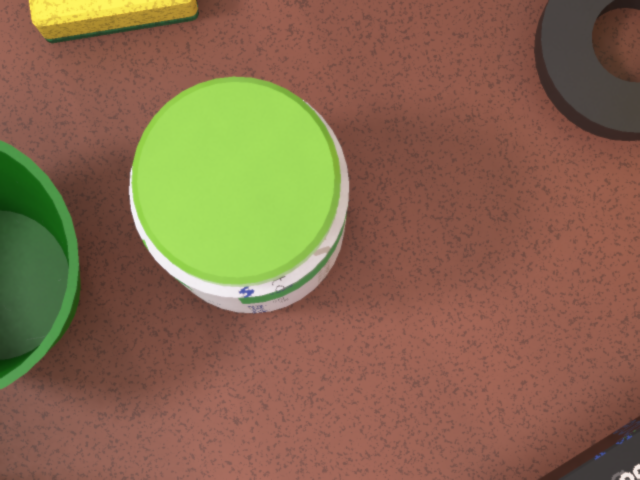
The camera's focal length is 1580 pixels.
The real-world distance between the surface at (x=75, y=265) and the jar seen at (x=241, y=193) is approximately 61 mm.
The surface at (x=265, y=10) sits 590 mm from the camera.
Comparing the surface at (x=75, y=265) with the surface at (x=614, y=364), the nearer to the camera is the surface at (x=75, y=265).
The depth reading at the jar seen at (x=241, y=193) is 468 mm.
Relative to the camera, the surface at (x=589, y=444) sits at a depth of 574 mm.
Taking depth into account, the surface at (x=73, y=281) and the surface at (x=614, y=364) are 205 mm apart.
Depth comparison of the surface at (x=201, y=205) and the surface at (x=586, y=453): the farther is the surface at (x=586, y=453).
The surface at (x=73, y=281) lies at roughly 490 mm from the camera.
